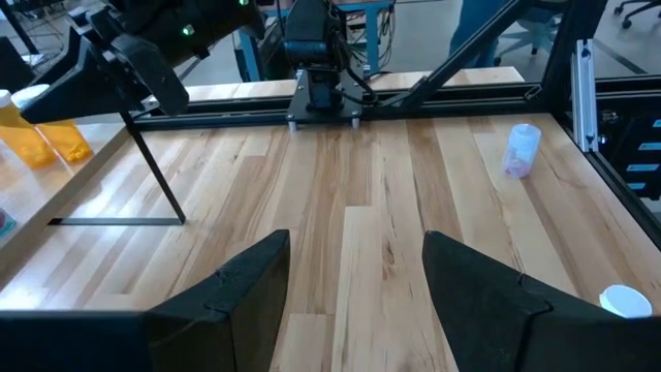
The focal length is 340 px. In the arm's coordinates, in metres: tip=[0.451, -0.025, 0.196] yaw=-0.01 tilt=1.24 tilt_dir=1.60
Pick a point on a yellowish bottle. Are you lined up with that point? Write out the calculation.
Yellowish bottle: pixel (60, 132)
Going straight down, the gripper lands: below the picture
Gap right in the picture: about -0.243 m
Gap up in the picture: about 0.171 m
Picture right, in the arm's axes = (cos(yaw), sin(yaw)) = (cos(-0.01), sin(-0.01)) = (1.000, -0.010)
Picture up, in the arm's axes = (-sin(yaw), cos(yaw)) = (0.010, 1.000)
Move = gap right * picture right + gap up * picture up = -0.243 * (1.000, -0.010) + 0.171 * (0.010, 1.000) = (-0.241, 0.173) m
New position = tip + move = (0.451, -0.025) + (-0.241, 0.173) = (0.210, 0.148) m
Distance to move = sqrt((-0.241)^2 + 0.173^2) = 0.297 m
Lined up (within 0.02 m)? 0.297 >= 0.02, so no
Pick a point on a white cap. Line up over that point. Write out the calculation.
White cap: pixel (623, 300)
Going straight down, the gripper lands: below the picture
Gap right in the picture: about 0.178 m
Gap up in the picture: about 0.059 m
Picture right, in the arm's axes = (cos(yaw), sin(yaw)) = (cos(-0.01), sin(-0.01)) = (1.000, -0.010)
Picture up, in the arm's axes = (-sin(yaw), cos(yaw)) = (0.010, 1.000)
Move = gap right * picture right + gap up * picture up = 0.178 * (1.000, -0.010) + 0.059 * (0.010, 1.000) = (0.179, 0.057) m
New position = tip + move = (0.451, -0.025) + (0.179, 0.057) = (0.630, 0.032) m
Distance to move = sqrt(0.179^2 + 0.057^2) = 0.188 m
Already lined up (within 0.02 m)? 0.188 >= 0.02, so no
